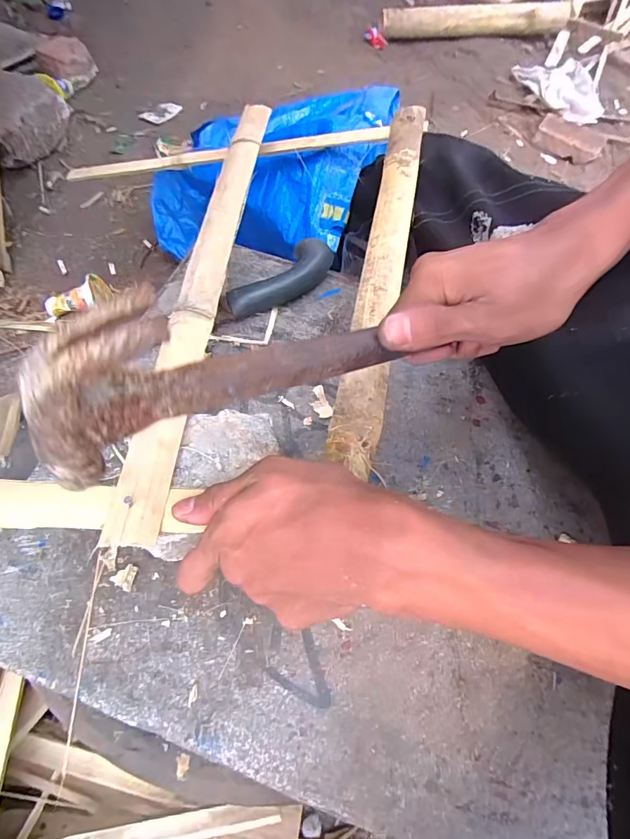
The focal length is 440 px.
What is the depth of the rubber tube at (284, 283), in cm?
46.9
